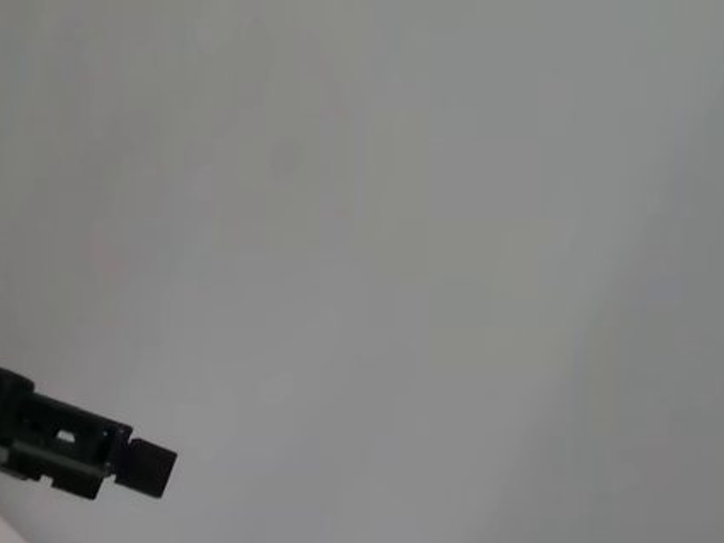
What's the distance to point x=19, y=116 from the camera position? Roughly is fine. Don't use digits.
eighty-six centimetres
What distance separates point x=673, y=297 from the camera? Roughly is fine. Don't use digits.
forty-eight centimetres
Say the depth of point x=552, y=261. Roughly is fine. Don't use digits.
fifty-three centimetres
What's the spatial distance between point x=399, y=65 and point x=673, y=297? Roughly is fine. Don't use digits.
twenty-four centimetres
